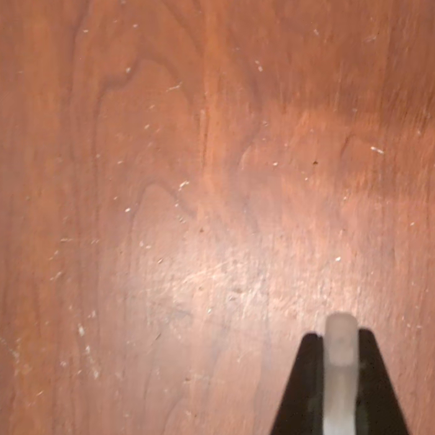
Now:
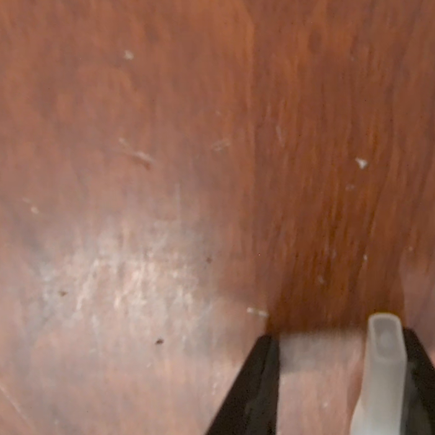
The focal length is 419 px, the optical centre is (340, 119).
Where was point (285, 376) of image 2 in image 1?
[387, 201]
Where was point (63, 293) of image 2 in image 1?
[266, 123]
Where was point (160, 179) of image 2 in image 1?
[333, 56]
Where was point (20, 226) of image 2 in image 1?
[251, 77]
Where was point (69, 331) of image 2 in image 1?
[265, 148]
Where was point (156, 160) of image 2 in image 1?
[333, 44]
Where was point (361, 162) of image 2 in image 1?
out of view
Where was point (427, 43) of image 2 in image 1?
out of view
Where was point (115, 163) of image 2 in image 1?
[310, 44]
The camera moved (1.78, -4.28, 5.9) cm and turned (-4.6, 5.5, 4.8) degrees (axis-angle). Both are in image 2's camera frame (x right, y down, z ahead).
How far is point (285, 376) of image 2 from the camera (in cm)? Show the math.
In image 1: (387, 201)
Lens distortion: small, but non-square pixels can throw off triangulation
Depth by eye ≈ 9.9 cm
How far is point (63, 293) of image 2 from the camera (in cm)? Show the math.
In image 1: (266, 123)
Lens distortion: small, but non-square pixels can throw off triangulation
Depth by eye ≈ 8.9 cm
